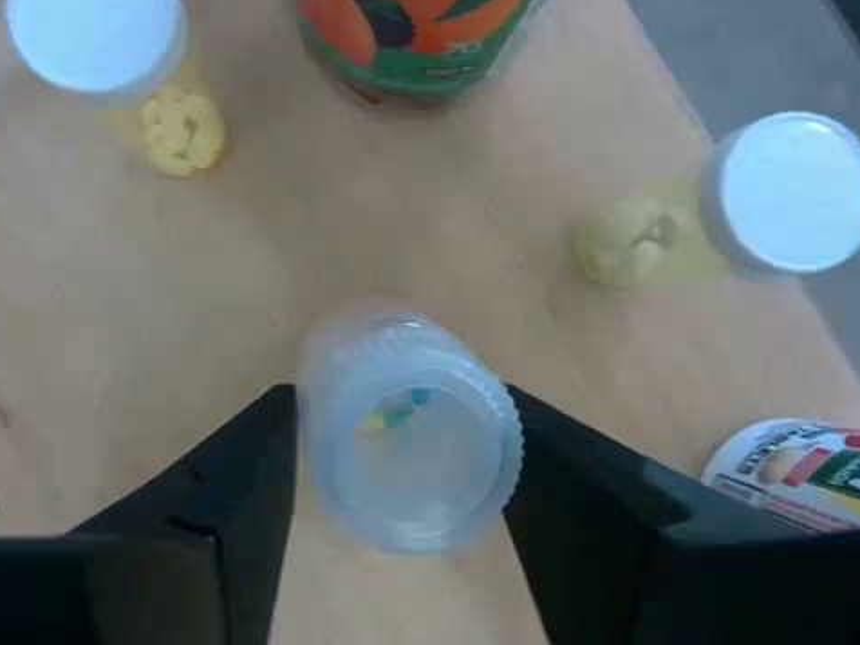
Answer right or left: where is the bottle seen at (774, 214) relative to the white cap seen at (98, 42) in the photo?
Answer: right
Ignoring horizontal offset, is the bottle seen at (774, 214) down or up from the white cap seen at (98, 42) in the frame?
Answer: down
